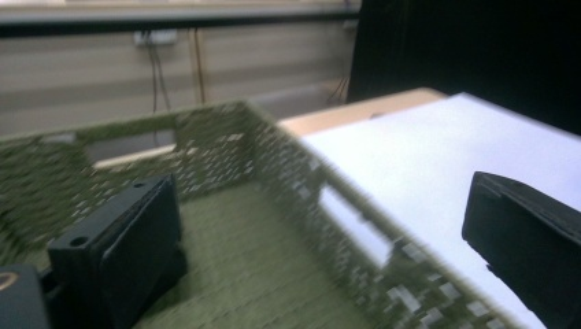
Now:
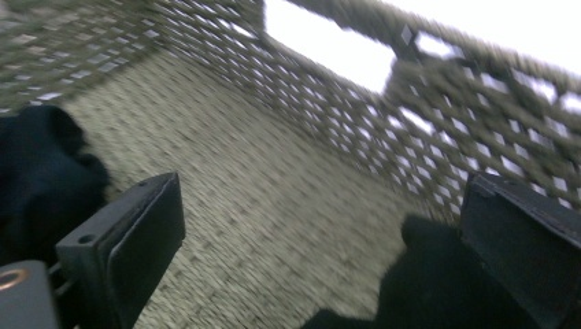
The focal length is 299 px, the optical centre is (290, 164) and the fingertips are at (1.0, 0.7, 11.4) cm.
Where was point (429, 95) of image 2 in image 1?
[411, 286]
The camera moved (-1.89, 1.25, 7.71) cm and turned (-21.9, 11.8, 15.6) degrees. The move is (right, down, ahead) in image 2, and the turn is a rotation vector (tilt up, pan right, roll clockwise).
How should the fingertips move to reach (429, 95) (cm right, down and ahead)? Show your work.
Match in image 1: (411, 286)
Lens distortion: small
Without the rotation = (411, 286) rotated by (21.9, -11.8, -15.6) degrees = (349, 139)
Parallax in x = 349 - 429 = -80 px
Pixels from centre = 349 - 290 = 59 px
Depth = (focal length * move right - pixels from centre * move ahead) / parallax = (299 * (-1.89) - 59 * 7.71) / (-80) = (-565.11 - 454.89) / (-80) = -1020 / (-80) = 12.8 cm
Right of the camera = (x - centre x) * depth / focal length = (429 - 290) * 12.8 / 299 = 6.0 cm
Down from the camera = (y - centre y) * depth / focal length = (95 - 164) * 12.8 / 299 = -3.0 cm
From the fingertips = (right, down, depth) - fingertips = (6.0, -3.0, 12.8) - (1.0, 0.7, 11.4) = (5.0, -3.7, 1.4) cm
Between the fingers? no
